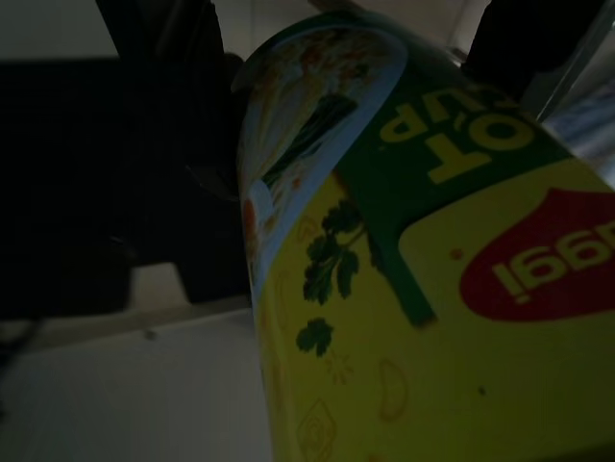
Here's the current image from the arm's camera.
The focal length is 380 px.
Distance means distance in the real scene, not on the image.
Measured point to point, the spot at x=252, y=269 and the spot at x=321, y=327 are twenty millimetres apart.
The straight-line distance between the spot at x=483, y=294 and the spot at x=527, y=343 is seven millimetres.
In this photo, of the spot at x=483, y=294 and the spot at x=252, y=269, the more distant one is the spot at x=252, y=269.
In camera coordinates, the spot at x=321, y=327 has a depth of fifty-seven millimetres.
